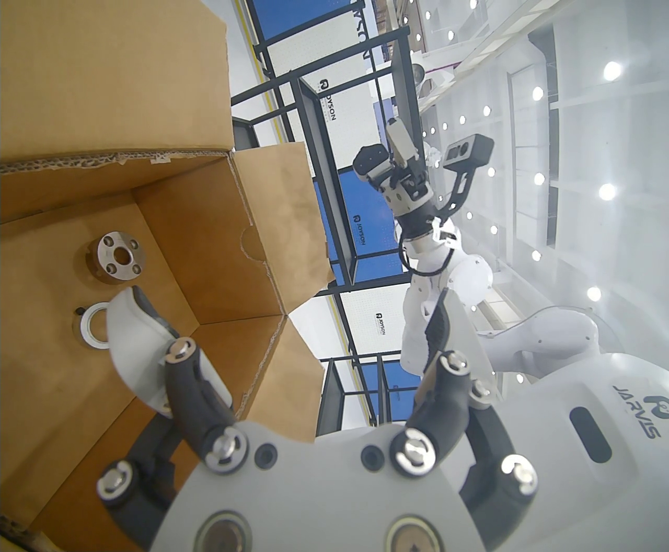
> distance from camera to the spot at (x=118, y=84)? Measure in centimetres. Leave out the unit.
13.3
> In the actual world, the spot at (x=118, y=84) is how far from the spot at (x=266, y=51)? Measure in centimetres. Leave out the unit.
333.7
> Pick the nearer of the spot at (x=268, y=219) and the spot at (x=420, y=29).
spot at (x=268, y=219)
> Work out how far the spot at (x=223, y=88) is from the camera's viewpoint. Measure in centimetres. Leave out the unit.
24.3
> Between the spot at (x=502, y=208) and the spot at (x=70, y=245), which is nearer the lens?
spot at (x=70, y=245)
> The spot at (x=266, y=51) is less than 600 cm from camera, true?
Yes
